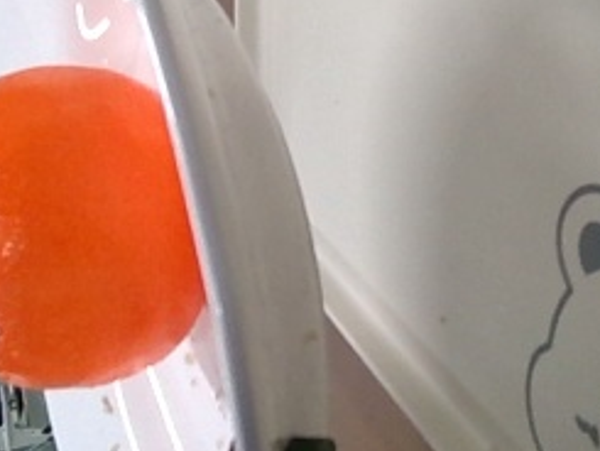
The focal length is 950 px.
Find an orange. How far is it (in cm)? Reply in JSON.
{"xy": [67, 268], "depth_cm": 17.6}
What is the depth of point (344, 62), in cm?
37.1
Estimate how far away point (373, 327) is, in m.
0.37
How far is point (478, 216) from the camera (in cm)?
28.8
